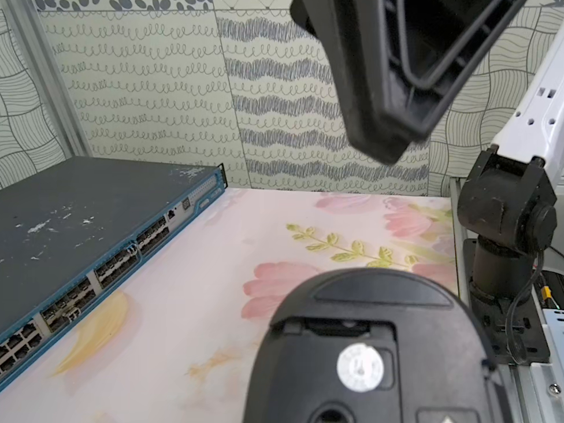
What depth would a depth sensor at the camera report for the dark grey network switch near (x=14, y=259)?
53.7 cm

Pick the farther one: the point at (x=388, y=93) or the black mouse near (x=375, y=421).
The point at (x=388, y=93)

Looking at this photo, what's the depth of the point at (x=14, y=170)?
81.1 cm

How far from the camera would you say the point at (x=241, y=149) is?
80.0 cm

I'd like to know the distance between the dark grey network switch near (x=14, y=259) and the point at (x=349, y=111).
54.2 cm

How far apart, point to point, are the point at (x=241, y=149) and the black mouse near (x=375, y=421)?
75.0 cm

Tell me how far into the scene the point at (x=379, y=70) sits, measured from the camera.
9.2 cm

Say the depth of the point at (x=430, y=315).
8.2 cm

